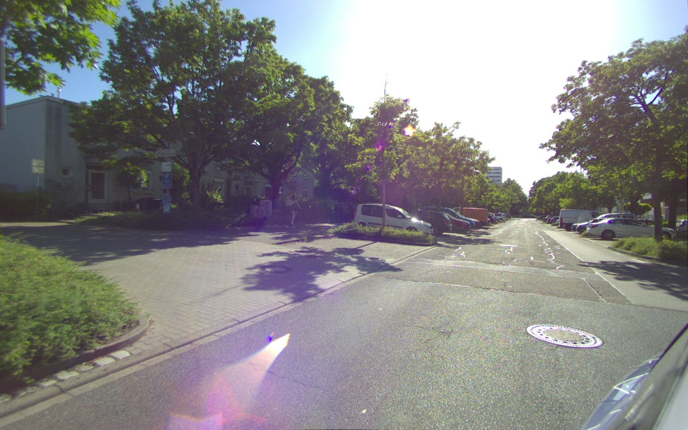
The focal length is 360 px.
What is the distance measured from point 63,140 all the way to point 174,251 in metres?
16.7

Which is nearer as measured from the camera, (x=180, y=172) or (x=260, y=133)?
(x=260, y=133)

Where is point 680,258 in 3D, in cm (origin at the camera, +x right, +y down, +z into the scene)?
(1143, 154, 1194)

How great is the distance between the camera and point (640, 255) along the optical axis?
44.5 ft

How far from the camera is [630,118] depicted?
42.4ft

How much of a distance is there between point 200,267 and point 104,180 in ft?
64.7

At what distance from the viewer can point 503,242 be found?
659 inches

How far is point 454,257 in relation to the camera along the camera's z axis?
10928 millimetres

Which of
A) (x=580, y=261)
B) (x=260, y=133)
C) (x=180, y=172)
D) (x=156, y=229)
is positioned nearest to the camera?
(x=580, y=261)

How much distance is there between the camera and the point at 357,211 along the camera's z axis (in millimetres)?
18418

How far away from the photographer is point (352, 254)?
1057 centimetres

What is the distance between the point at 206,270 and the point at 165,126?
44.0 feet

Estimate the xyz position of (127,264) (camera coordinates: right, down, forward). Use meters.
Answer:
(-4.40, 1.08, 7.39)

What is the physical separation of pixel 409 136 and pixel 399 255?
6685 mm

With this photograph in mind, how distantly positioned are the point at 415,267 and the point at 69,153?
21696 millimetres

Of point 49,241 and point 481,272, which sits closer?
point 481,272

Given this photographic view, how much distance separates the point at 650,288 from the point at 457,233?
52.2 ft

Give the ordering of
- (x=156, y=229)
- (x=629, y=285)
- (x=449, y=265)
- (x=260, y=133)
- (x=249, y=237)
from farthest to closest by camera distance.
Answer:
1. (x=260, y=133)
2. (x=156, y=229)
3. (x=249, y=237)
4. (x=449, y=265)
5. (x=629, y=285)

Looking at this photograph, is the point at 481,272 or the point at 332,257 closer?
the point at 481,272

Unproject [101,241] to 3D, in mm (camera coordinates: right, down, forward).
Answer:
(-6878, 858, 10278)

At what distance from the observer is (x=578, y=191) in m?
45.1

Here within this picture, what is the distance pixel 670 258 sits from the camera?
40.2 ft

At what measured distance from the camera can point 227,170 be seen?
31596 millimetres
